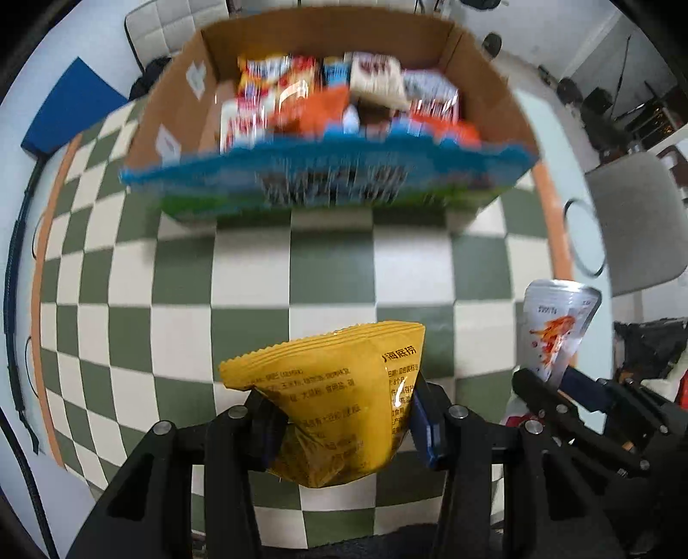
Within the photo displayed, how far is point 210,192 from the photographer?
7.00 inches

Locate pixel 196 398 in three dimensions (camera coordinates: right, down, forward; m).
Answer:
(-0.159, 0.113, 0.231)

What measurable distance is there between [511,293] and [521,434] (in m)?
0.25

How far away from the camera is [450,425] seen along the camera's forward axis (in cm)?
7.4

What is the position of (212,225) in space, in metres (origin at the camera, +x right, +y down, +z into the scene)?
(-0.142, -0.071, 0.248)

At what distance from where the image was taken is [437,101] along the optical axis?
23.6cm

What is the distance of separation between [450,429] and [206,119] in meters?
0.39

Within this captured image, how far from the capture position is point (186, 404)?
0.23 m

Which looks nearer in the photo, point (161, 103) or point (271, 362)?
point (271, 362)

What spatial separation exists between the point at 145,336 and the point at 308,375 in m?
0.27

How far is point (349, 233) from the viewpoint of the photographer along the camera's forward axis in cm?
25.6

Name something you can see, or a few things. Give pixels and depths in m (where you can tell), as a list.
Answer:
- grey chair [636, 224]
- open cardboard box [326, 181]: 0.188 m
- yellow snack bag [339, 395]: 0.081 m

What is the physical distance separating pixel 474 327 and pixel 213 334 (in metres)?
0.27

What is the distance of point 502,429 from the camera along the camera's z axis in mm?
70

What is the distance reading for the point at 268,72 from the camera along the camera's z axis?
0.729 ft

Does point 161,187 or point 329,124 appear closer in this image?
point 161,187

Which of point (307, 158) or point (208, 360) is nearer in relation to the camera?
point (307, 158)

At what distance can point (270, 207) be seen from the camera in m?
0.23
